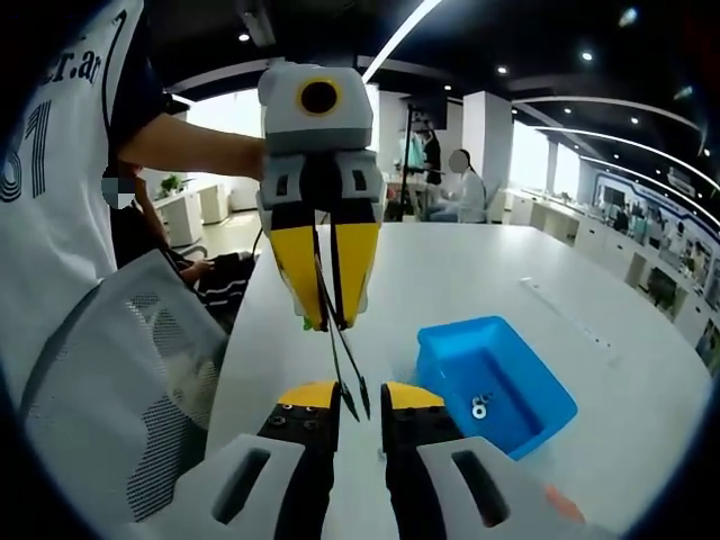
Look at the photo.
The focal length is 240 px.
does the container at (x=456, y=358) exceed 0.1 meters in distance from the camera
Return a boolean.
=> True
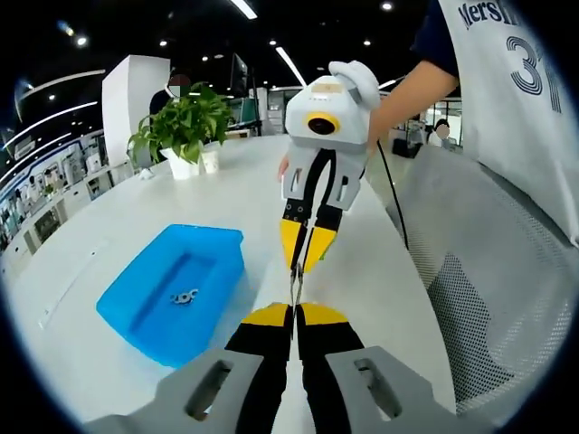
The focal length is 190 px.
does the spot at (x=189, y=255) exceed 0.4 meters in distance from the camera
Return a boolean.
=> False
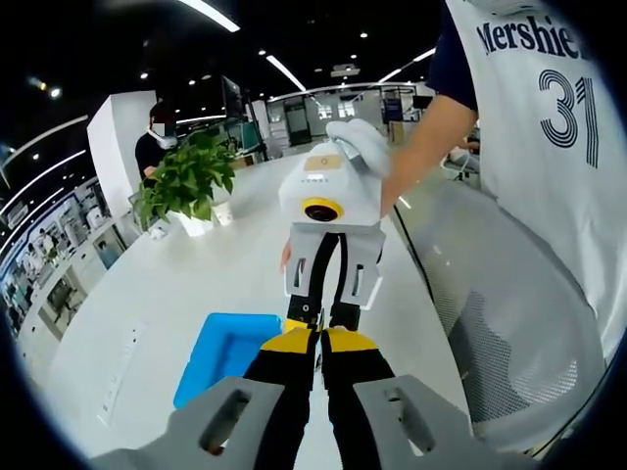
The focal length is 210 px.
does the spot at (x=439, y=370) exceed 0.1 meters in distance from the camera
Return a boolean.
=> True
